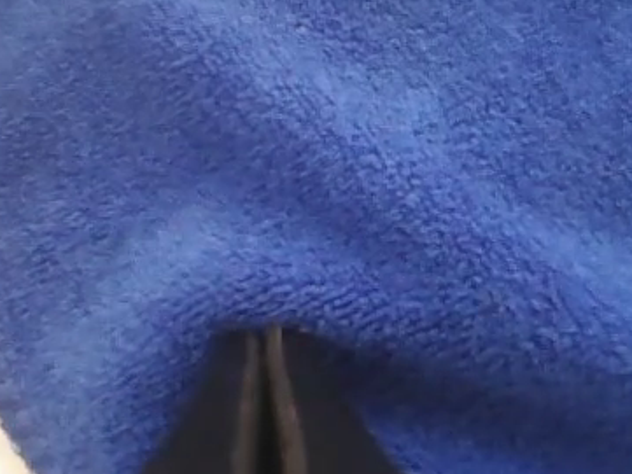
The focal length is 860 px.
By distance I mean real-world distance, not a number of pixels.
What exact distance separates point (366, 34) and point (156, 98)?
0.120 ft

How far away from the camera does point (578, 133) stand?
0.138 m

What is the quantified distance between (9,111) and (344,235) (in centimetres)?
6.3

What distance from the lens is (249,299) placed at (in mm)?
119

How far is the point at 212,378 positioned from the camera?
0.101 meters

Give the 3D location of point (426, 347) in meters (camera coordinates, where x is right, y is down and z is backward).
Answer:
(0.015, 0.015, -0.119)

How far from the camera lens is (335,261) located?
0.405 feet

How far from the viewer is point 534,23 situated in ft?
0.473

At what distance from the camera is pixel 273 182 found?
130 mm

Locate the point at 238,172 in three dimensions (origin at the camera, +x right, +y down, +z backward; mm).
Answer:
(-12, -10, -132)

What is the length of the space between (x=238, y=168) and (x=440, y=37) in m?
0.041

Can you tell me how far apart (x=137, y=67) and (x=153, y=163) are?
0.64 inches

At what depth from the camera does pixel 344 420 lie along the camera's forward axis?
0.305ft

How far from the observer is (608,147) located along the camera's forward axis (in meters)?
0.138

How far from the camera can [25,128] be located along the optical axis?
0.142 metres

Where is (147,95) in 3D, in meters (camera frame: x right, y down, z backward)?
(-0.027, -0.023, -0.137)
